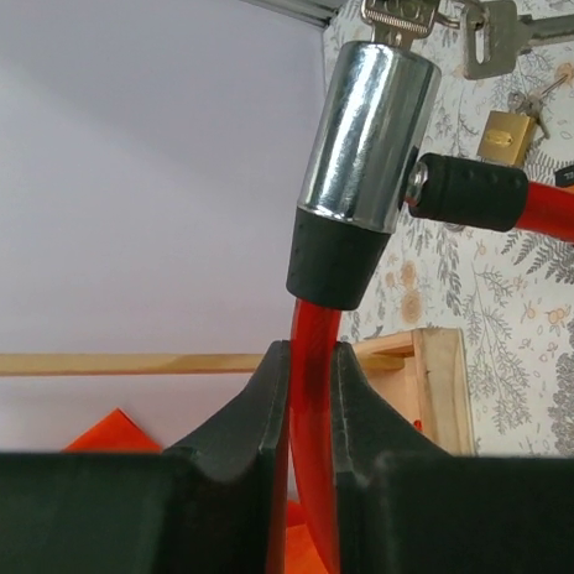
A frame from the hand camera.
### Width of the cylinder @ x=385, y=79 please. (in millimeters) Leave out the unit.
22

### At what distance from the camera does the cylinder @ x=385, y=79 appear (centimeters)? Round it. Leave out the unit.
11

